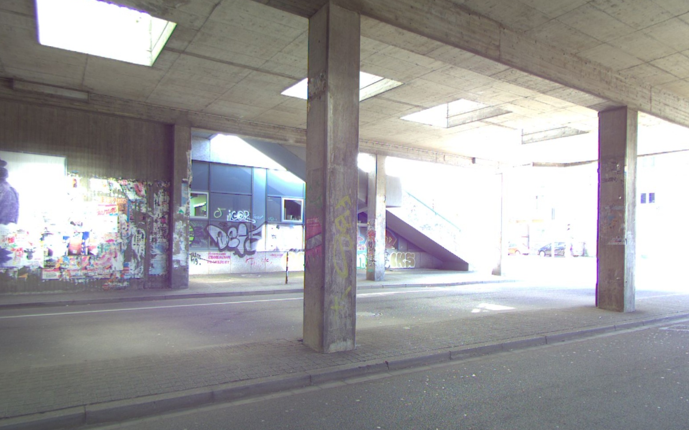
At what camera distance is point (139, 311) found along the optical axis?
832 cm

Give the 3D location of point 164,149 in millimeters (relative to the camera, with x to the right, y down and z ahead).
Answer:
(-5037, -1748, 12135)

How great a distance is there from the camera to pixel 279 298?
418 inches

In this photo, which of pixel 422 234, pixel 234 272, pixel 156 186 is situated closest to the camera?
pixel 156 186

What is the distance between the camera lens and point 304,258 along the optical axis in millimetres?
5433

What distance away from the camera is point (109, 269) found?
11234mm

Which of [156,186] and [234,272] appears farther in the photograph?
[234,272]

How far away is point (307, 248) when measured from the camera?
17.7ft

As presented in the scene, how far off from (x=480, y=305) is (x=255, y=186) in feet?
33.9

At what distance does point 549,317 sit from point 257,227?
11901 millimetres

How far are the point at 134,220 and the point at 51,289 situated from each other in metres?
2.53

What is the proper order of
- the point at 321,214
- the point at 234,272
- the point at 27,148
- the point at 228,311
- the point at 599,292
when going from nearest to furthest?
the point at 321,214 < the point at 228,311 < the point at 599,292 < the point at 27,148 < the point at 234,272

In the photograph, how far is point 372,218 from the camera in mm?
15965

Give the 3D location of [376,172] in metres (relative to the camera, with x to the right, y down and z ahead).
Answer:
(1.14, -1.47, 16.15)

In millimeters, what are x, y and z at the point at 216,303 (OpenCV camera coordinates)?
(-2864, 1892, 9606)

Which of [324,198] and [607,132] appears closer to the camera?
[324,198]

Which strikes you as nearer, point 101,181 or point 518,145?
point 101,181

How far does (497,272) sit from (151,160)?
14.7m

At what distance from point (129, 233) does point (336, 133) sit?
8.53m

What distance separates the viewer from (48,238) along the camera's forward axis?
10.5 m

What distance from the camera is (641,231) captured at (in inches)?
1767

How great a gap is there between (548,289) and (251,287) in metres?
8.77

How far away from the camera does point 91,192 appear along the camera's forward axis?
36.2ft
